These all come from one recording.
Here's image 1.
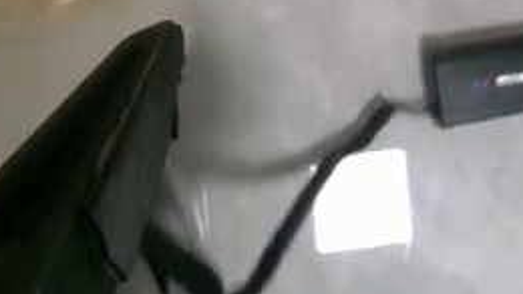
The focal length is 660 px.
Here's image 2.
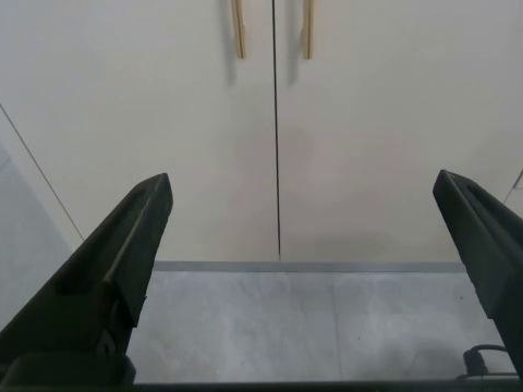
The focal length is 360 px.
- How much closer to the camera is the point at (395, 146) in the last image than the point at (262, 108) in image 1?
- 283mm
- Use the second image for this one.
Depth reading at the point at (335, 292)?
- 814mm
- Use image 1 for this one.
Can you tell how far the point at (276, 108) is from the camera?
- 829mm
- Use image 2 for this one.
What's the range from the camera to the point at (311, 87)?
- 487mm
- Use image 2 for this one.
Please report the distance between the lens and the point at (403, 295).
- 795mm
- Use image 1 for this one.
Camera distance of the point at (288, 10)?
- 806mm
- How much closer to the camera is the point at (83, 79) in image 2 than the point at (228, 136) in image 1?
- 346mm
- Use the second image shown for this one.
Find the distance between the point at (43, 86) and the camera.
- 507mm
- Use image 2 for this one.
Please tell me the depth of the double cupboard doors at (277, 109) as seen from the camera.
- 511mm
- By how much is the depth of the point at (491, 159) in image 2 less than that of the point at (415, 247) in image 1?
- 317mm
